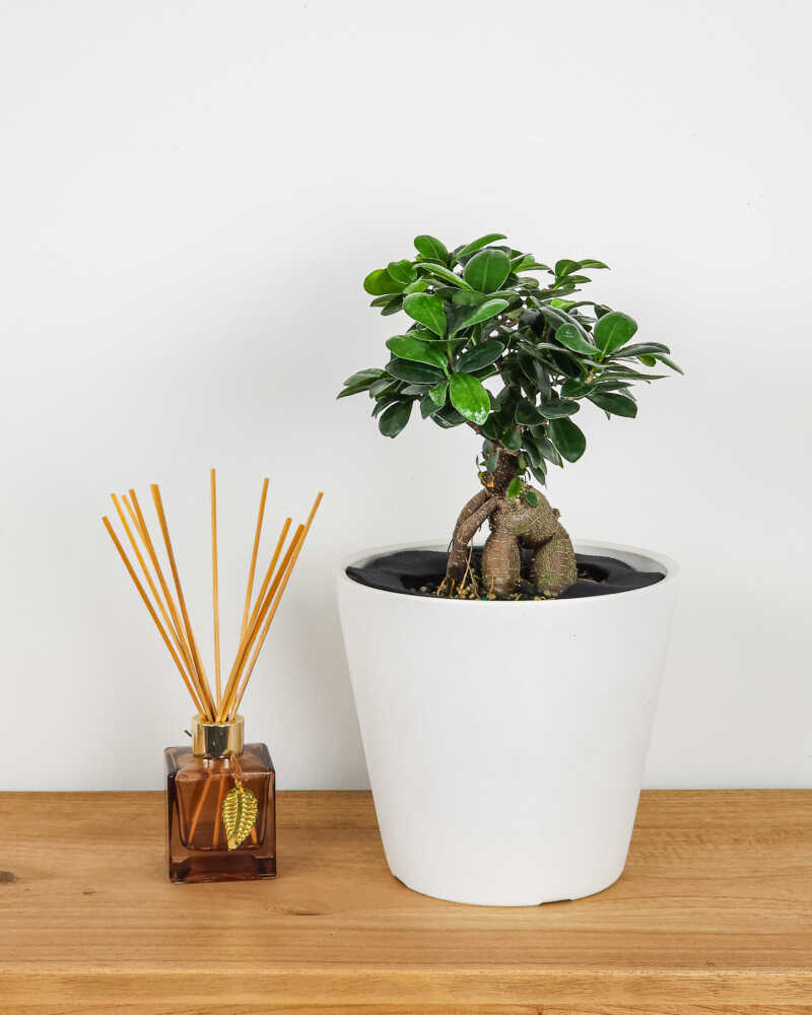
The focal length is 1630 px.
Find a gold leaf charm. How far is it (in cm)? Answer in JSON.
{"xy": [239, 814], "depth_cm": 91.9}
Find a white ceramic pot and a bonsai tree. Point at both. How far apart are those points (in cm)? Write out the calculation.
White ceramic pot: at (505, 730), depth ≈ 86.5 cm
Bonsai tree: at (521, 394), depth ≈ 89.5 cm
Gap across the image ≈ 18.0 cm
Depth gap = 89.5 - 86.5 = 3.0 cm
Total distance = √(gap across the image² + depth gap²) = √(18.0² + 3.0²) = 18.2 cm
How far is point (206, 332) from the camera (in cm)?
105.8
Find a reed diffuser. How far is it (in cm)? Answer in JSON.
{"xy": [217, 746], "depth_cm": 93.0}
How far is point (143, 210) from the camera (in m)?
1.048
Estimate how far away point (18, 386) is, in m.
1.056
